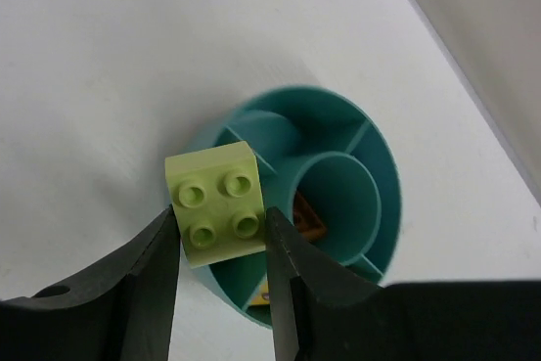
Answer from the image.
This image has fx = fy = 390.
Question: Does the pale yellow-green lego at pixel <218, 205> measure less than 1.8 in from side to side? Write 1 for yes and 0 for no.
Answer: 1

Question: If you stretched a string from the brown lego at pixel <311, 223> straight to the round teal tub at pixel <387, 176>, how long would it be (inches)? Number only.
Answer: 2.5

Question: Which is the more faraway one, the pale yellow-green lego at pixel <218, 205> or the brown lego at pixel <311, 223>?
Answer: brown lego

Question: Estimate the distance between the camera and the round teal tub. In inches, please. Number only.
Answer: 10.6

